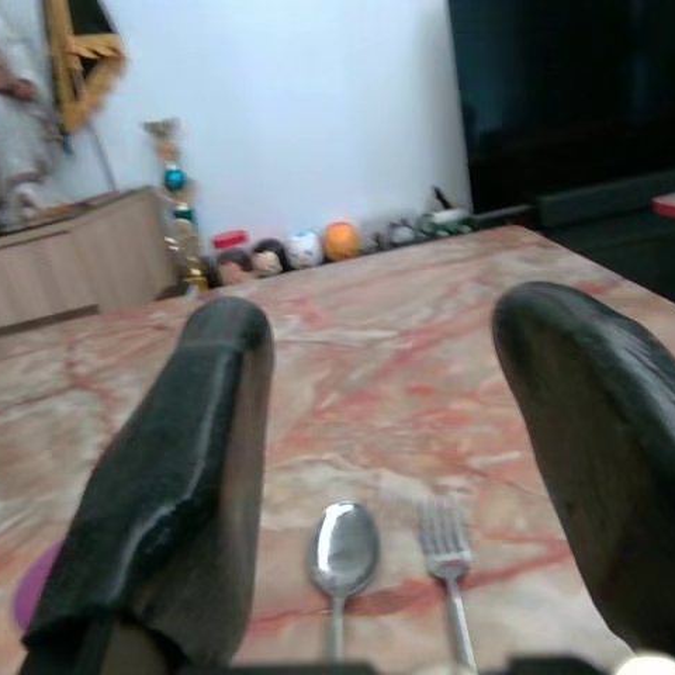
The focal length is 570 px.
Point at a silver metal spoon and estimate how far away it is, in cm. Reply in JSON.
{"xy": [345, 540], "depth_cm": 31.9}
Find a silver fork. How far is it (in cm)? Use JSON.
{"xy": [442, 530], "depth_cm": 33.0}
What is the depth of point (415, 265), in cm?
87.0
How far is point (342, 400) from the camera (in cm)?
51.0
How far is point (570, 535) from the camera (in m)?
0.09
